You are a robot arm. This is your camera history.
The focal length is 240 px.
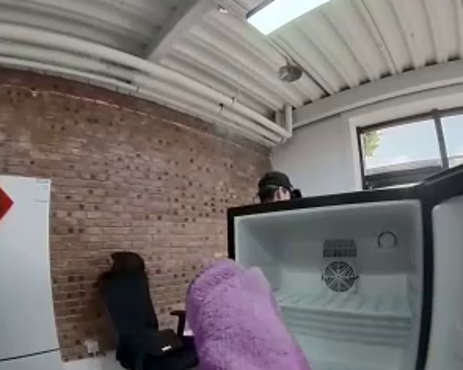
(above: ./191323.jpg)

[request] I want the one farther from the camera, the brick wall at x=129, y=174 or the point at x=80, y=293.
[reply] The brick wall at x=129, y=174 is deeper.
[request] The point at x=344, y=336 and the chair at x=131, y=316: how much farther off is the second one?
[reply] 0.82 m.
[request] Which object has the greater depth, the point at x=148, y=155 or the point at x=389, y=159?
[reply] The more distant is the point at x=389, y=159.
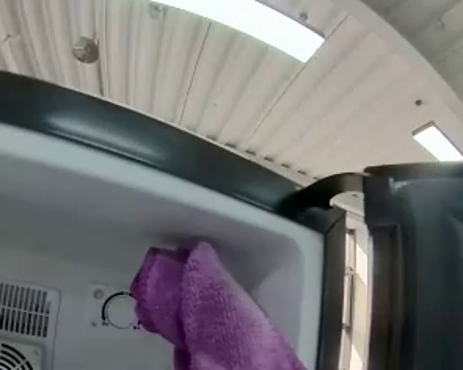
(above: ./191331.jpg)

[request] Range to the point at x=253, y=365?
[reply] Around 0.07 m.
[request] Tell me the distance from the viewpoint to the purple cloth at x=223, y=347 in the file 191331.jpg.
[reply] Its depth is about 0.07 m.
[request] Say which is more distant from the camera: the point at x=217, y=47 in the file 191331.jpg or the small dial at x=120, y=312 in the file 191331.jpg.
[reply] The point at x=217, y=47 in the file 191331.jpg is further.
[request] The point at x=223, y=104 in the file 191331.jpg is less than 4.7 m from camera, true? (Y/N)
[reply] Y
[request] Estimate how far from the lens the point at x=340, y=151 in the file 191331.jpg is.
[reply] Around 2.51 m.
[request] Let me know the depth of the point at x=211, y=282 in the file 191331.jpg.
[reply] 0.09 m or so.
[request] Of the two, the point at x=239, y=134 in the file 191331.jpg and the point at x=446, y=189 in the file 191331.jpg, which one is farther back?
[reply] The point at x=239, y=134 in the file 191331.jpg, by depth.
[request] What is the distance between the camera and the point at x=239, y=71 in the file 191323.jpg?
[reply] The point at x=239, y=71 in the file 191323.jpg sits about 2.42 m away.
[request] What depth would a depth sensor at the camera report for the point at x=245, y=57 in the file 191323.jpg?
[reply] The point at x=245, y=57 in the file 191323.jpg sits about 2.22 m away.
